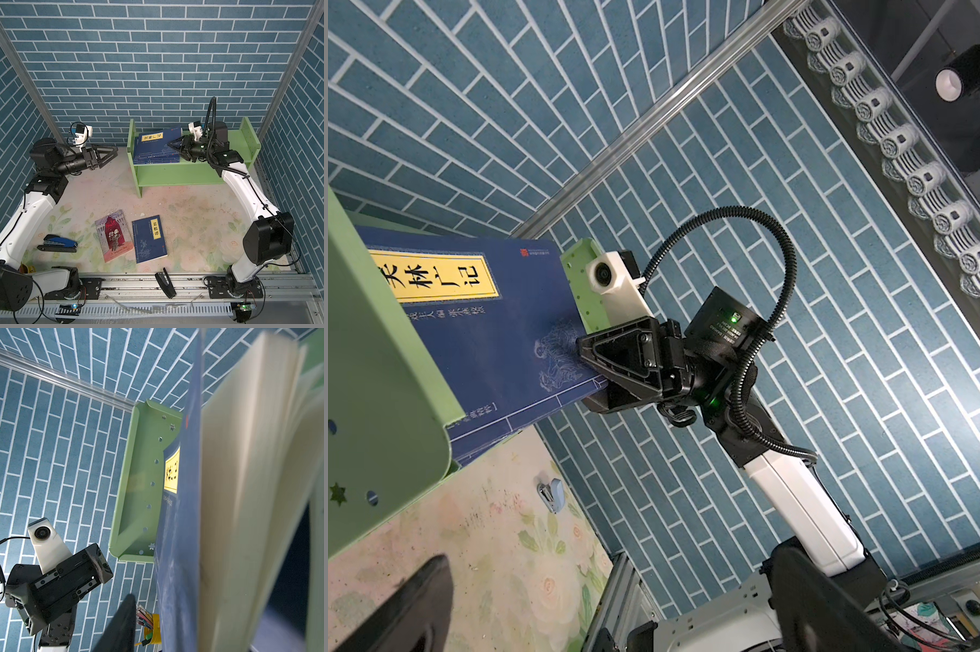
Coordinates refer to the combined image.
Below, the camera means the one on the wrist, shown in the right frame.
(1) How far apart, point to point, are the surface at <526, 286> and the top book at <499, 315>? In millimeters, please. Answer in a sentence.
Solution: The actual distance between the surface at <526, 286> and the top book at <499, 315> is close to 45 millimetres.
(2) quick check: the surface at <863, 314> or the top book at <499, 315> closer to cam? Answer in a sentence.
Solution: Out of the surface at <863, 314> and the top book at <499, 315>, closest to the camera is the top book at <499, 315>.
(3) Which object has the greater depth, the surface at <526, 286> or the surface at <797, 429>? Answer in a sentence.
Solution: Looking at the surface at <526, 286> and the surface at <797, 429>, the one further back is the surface at <797, 429>.
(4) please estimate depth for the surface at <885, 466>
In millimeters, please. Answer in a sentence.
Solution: Seen from the camera, the surface at <885, 466> lies at a depth of 762 millimetres.
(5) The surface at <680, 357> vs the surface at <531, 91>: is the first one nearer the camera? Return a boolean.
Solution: True
